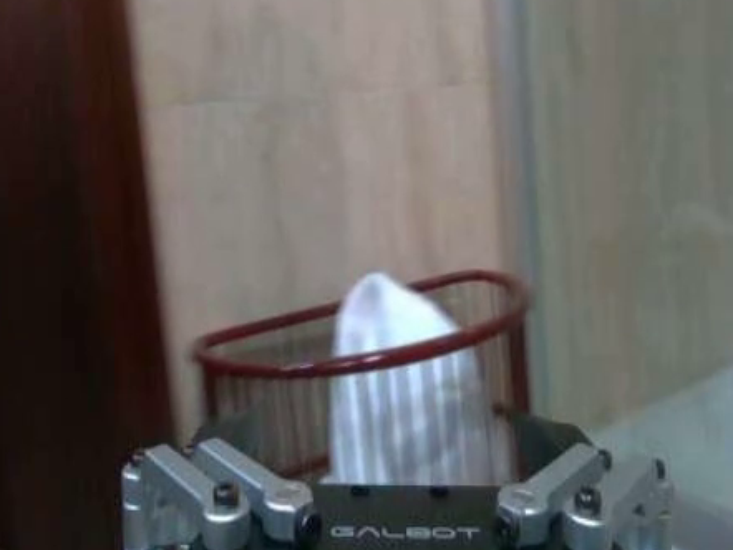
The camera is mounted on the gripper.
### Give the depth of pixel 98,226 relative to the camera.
55.9 centimeters

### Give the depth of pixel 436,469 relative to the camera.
52.5 centimeters

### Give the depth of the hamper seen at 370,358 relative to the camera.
47.5 centimeters

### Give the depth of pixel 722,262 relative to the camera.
57.6 centimeters

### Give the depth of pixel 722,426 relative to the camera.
59.5 centimeters

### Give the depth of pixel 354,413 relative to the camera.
49.8 centimeters

